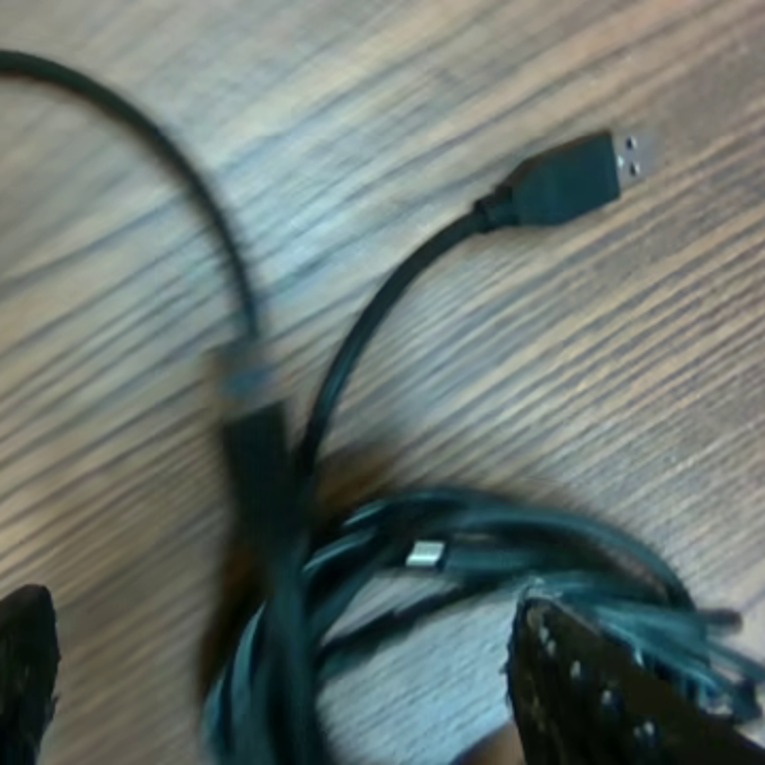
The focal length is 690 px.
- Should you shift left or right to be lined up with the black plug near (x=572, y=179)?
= right
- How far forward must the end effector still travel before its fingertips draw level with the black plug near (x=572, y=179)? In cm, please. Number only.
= 9.7
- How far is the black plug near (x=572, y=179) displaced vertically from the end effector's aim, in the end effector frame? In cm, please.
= 4.4 up
